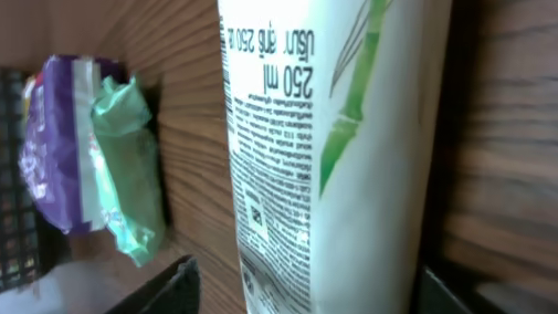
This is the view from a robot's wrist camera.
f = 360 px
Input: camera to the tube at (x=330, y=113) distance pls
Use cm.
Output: about 6.9 centimetres
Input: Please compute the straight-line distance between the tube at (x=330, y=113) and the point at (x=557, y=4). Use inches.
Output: about 1.9 inches
